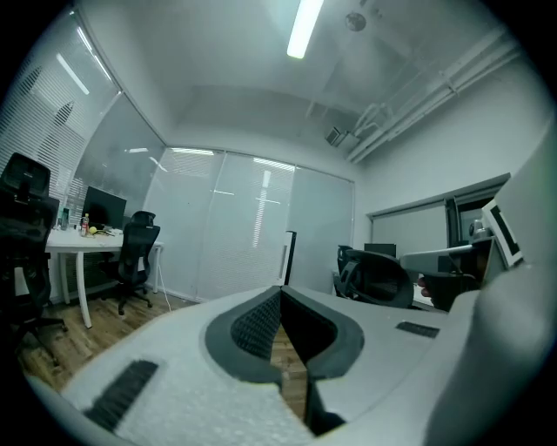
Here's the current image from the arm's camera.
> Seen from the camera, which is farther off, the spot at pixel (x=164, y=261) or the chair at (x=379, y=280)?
the spot at pixel (x=164, y=261)
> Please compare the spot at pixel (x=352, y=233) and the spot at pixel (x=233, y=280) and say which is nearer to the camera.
the spot at pixel (x=233, y=280)
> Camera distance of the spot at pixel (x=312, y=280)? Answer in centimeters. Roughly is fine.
roughly 193 centimeters
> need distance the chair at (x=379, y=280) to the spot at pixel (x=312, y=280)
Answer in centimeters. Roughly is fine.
roughly 175 centimeters
